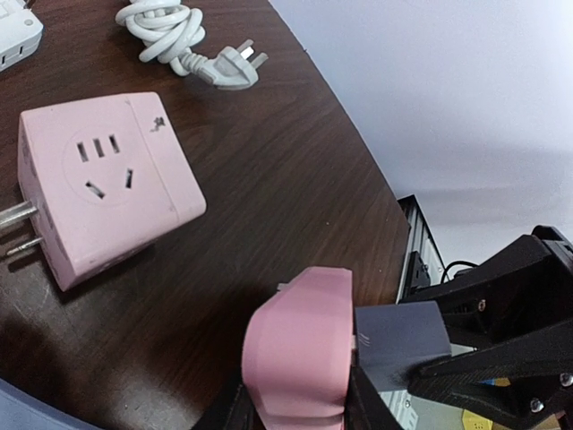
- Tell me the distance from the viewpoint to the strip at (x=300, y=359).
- 2.9 inches
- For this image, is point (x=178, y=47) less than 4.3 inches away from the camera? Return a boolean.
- false
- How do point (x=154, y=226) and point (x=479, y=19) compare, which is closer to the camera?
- point (x=154, y=226)
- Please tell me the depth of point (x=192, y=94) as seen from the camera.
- 8.0 inches
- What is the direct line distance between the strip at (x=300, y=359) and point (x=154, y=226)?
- 2.5 inches
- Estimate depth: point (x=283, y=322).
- 3.2 inches
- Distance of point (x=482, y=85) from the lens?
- 14.0 inches
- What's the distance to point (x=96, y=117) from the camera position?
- 3.4 inches
